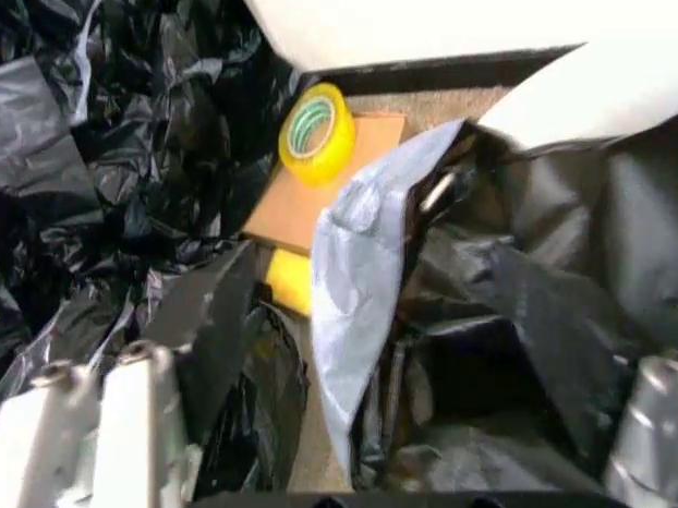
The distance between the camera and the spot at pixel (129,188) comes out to 0.562 meters.
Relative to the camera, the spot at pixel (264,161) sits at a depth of 0.606 meters.
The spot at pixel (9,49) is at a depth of 0.500 meters.
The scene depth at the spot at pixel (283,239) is 0.555 meters.
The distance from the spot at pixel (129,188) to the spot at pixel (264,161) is 0.216 meters.
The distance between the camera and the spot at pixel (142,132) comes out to 0.549 meters.
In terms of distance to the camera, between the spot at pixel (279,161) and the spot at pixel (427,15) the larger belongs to the spot at pixel (279,161).
